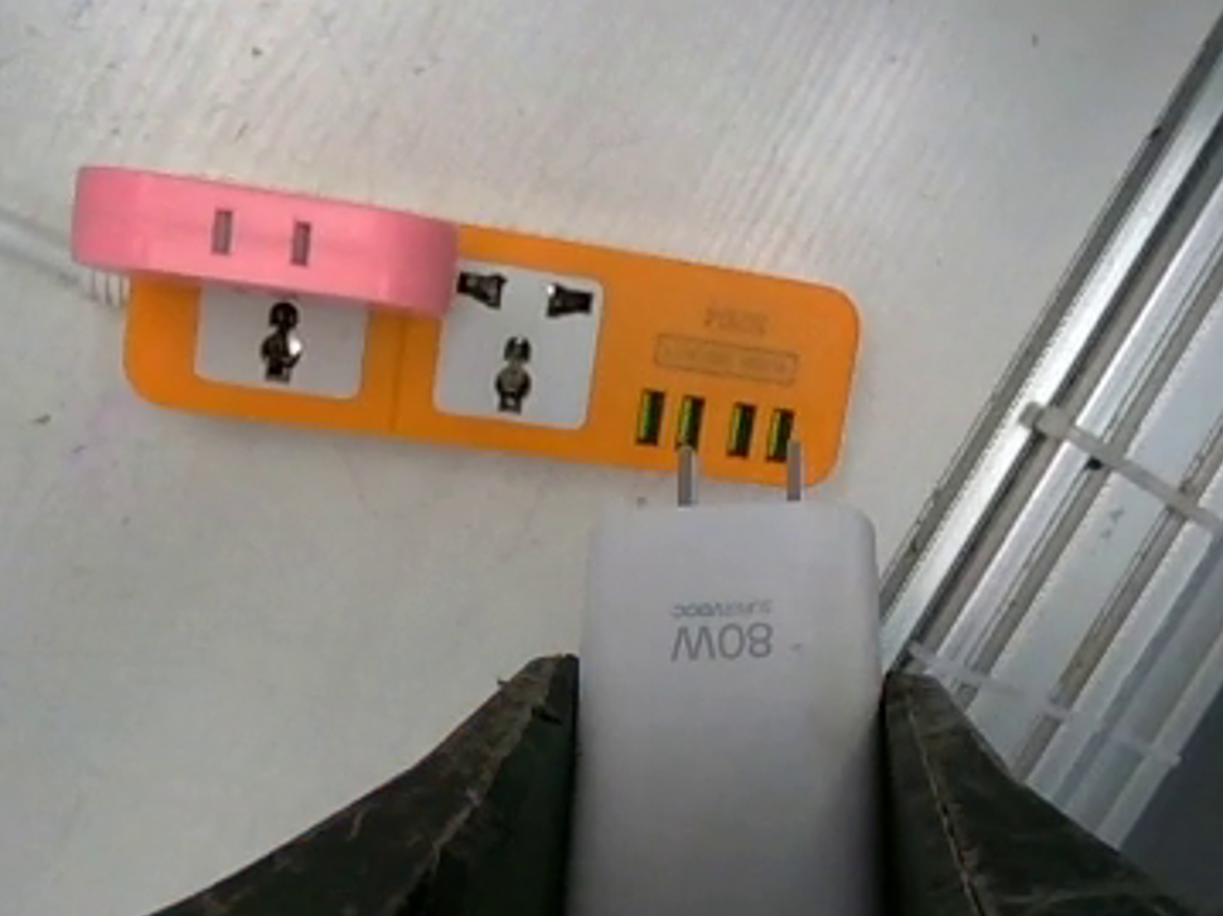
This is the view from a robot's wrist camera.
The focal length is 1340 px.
* **the pink plug z distance from camera:** 9 inches.
* **Distance (the orange power strip near (492,355), the pink plug near (264,240)):** 3 inches.
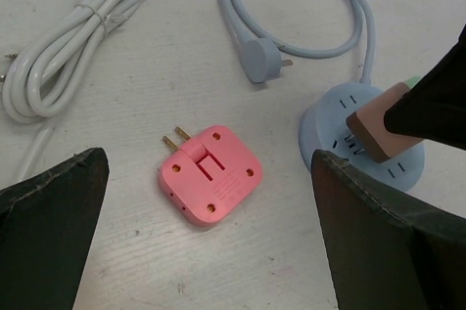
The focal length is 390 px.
* **the brown plug near (374,133) z distance from camera:** 10 inches.
* **Distance (the pink adapter near (209,187), the socket near (327,133)):** 4 inches.
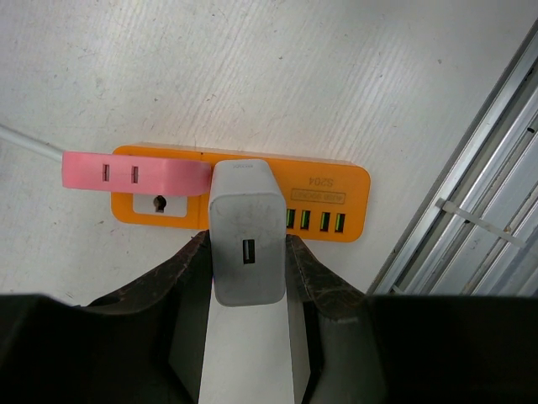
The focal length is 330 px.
* **the white plug z distance from camera:** 5 inches.
* **Distance (the white plug near (245,220), the orange power strip near (329,196)):** 3 inches.
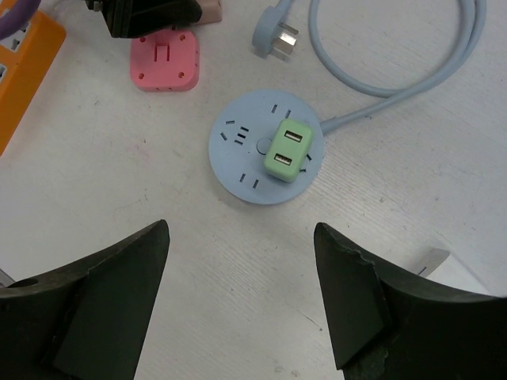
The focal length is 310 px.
* **the round socket z distance from camera:** 11 inches.
